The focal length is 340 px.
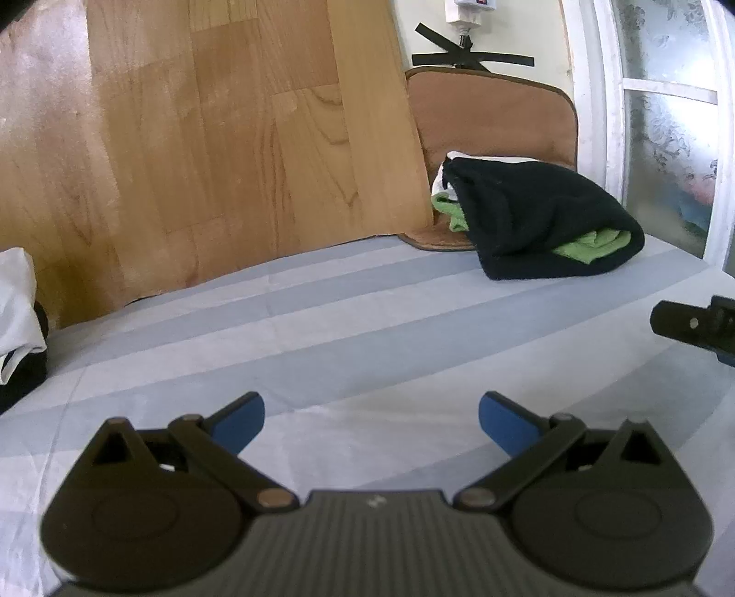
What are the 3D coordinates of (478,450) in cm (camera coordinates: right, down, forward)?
(5.7, 7.5, 17.0)

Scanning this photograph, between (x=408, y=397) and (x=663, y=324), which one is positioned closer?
(x=663, y=324)

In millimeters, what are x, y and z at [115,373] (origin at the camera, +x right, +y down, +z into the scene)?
(-246, 57, 250)

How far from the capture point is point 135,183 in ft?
1.15

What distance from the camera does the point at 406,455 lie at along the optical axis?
0.570ft

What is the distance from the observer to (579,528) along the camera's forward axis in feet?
0.14

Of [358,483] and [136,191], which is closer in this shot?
[358,483]

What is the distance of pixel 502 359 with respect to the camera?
229 millimetres

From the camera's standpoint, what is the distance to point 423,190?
452mm

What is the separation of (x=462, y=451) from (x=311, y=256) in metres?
0.33

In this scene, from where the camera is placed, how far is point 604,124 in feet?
1.51

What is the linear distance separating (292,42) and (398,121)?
0.600 ft

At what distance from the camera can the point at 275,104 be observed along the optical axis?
1.190ft

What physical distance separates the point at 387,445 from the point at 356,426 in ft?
0.08

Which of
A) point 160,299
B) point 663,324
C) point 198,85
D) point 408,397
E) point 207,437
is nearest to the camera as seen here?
point 207,437

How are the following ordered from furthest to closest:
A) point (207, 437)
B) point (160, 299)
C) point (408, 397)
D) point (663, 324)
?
point (160, 299), point (408, 397), point (663, 324), point (207, 437)

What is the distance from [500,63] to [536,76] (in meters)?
0.08

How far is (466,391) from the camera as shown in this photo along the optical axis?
0.21 m

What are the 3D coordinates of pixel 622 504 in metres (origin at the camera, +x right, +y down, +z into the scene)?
(0.049, 0.038, 0.046)

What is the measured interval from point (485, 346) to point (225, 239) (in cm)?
35.7

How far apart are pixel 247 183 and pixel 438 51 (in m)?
0.34

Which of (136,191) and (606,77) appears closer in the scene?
(136,191)

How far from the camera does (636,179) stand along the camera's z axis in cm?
46.3
